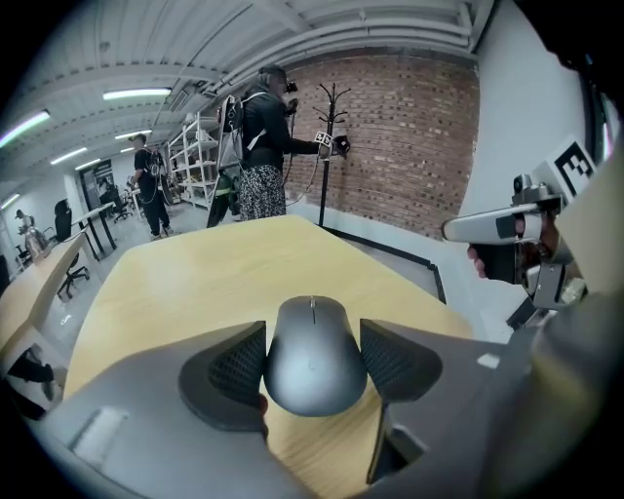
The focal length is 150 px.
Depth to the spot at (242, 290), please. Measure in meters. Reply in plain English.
From the lens, the spot at (242, 290) is about 0.213 m away.
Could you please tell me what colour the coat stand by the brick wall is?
The coat stand is black.
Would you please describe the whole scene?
A gripper holds a computer mouse between its two jaws above a light wooden table, with another gripper device visible on the right. Behind the table, a person wearing a backpack stands near a brick wall and a coat stand. Other people, desks, chairs and shelves can be seen further back in the room.
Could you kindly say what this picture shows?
It shows a wide-angle view of a gripper grasping a computer mouse at a wooden table in a workspace with people in the background.
